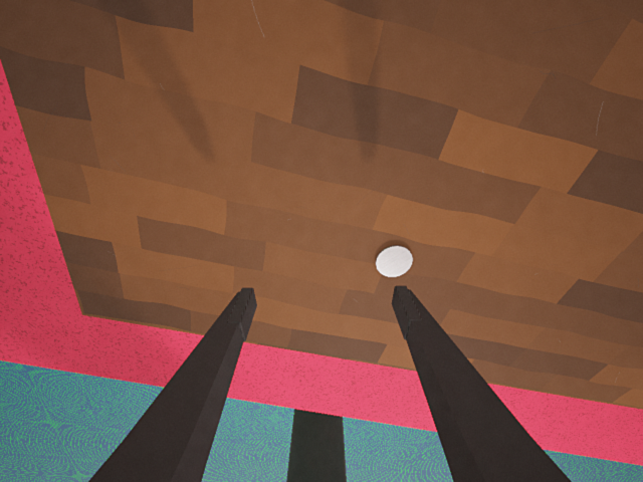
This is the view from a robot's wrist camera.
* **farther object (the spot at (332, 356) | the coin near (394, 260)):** spot at (332, 356)
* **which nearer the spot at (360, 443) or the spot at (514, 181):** spot at (514, 181)
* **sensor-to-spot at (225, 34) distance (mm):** 98
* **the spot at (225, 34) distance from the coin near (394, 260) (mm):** 141
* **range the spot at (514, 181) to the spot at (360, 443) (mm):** 2409
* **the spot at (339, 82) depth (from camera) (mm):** 106
